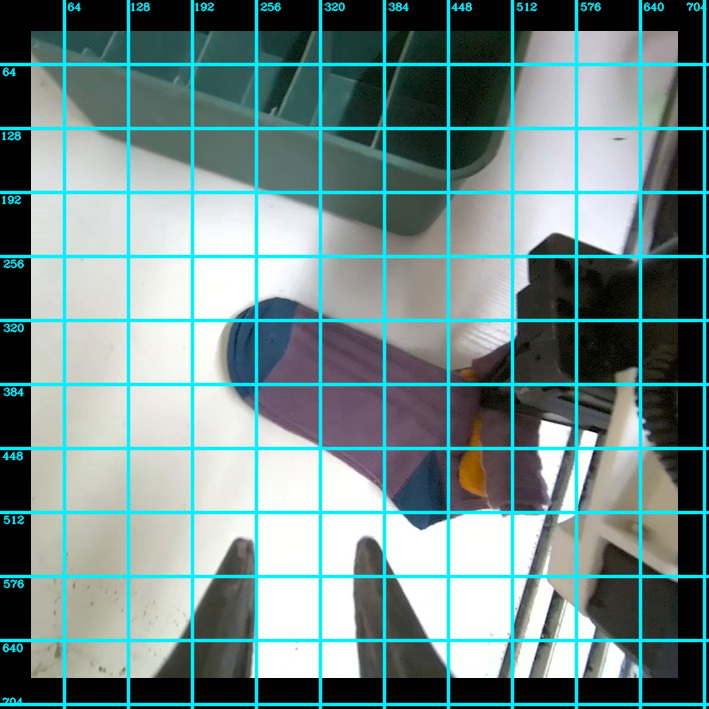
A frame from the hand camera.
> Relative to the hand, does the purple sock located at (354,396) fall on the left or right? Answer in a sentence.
The purple sock located at (354,396) is positioned to the gripper's right.
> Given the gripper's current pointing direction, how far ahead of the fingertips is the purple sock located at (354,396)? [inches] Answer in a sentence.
The approach depth from the fingertips to the purple sock located at (354,396) is about 5.8 inches.
